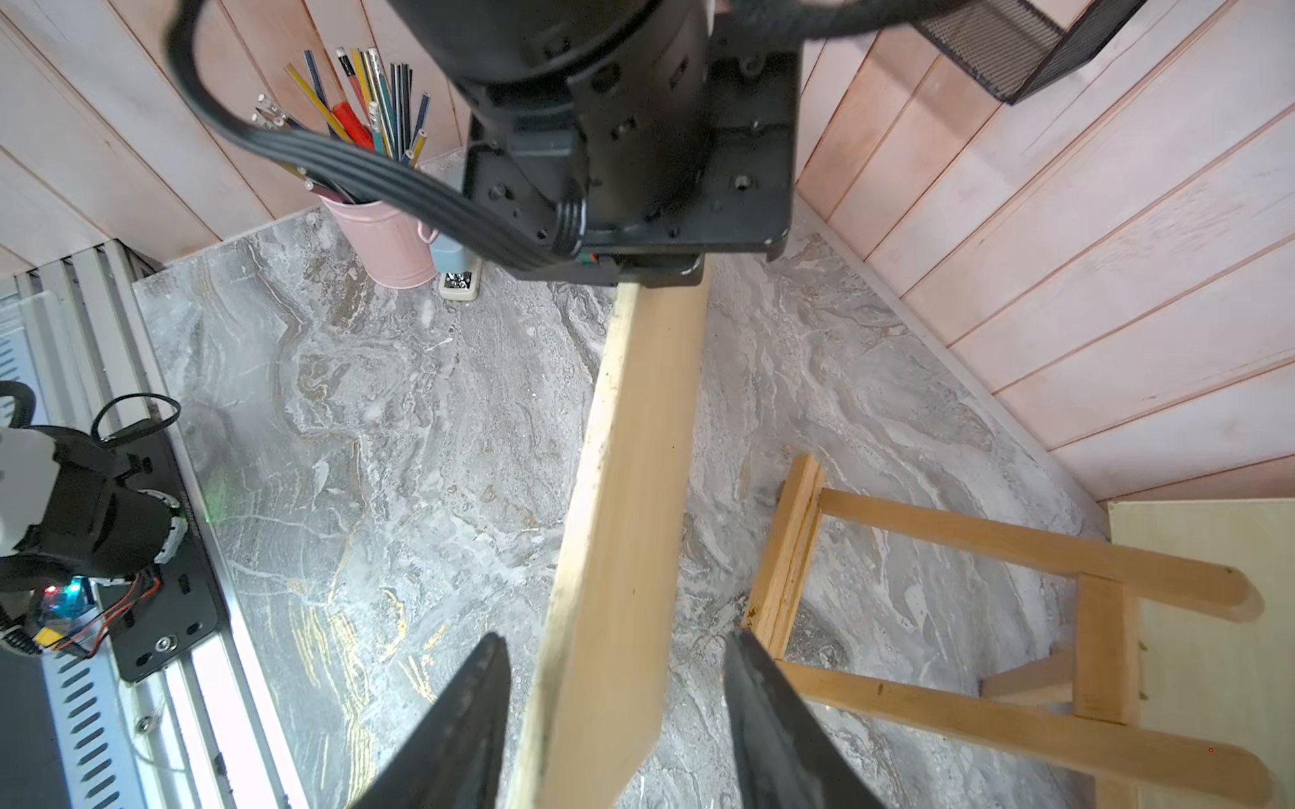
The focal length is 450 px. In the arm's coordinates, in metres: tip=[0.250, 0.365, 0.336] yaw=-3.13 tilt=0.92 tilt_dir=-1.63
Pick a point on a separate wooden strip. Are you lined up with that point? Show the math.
Separate wooden strip: pixel (1153, 577)
Where the gripper would land if lowered vertically: (588, 640)
Gap right in the picture ~ 0.262 m
Gap up in the picture ~ 0.029 m
Picture right, in the arm's axes = (cos(yaw), sin(yaw)) = (cos(-3.13), sin(-3.13)) = (-1.000, -0.012)
Picture up, in the arm's axes = (-sin(yaw), cos(yaw)) = (0.012, -1.000)
Move = gap right * picture right + gap up * picture up = 0.262 * (-1.000, -0.012) + 0.029 * (0.012, -1.000) = (-0.262, -0.032) m
New position = tip + move = (0.250, 0.365) + (-0.262, -0.032) = (-0.012, 0.333) m
Distance to move = sqrt((-0.262)**2 + (-0.032)**2) = 0.264 m
Lined up (within 0.02 m)? 0.264 >= 0.02, so no
